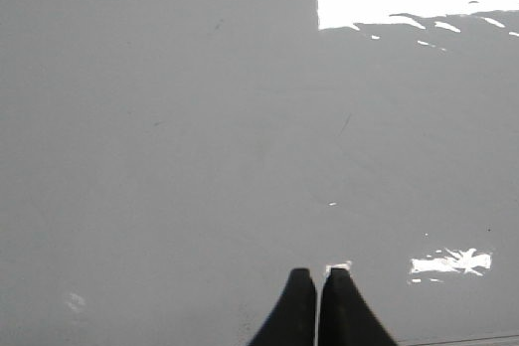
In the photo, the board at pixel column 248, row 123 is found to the left of the gripper.
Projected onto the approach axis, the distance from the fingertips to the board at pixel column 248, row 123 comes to 18.2 centimetres.
